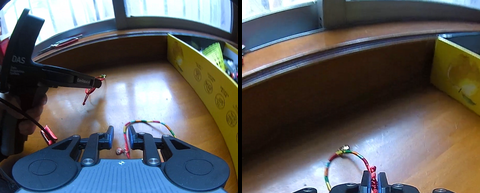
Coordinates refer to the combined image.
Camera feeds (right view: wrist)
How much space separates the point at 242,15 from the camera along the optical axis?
1.009ft

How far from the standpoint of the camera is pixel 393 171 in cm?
20.4

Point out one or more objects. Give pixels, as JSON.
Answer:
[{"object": "braided cord bracelet", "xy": [346, 157]}]

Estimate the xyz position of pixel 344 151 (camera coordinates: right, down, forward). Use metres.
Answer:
(-0.021, 0.066, 0.225)

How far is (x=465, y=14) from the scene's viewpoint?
53.7 centimetres

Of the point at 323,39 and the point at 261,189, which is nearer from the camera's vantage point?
the point at 261,189

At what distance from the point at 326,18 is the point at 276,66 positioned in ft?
0.508

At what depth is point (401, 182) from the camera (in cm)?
19.1

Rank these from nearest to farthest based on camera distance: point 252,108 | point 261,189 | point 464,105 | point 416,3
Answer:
point 261,189 < point 252,108 < point 464,105 < point 416,3

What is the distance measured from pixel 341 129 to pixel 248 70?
14.6 cm

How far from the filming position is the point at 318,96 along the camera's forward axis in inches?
10.33

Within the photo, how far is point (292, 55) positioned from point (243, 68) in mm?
66

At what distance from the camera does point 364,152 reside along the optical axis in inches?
8.93

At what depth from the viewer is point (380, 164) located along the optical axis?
21.2 cm

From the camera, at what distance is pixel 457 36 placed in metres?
0.345

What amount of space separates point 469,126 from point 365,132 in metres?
0.159

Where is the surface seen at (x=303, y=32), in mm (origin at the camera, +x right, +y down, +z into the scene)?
(-108, -125, 347)

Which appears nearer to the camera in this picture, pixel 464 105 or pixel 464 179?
pixel 464 179
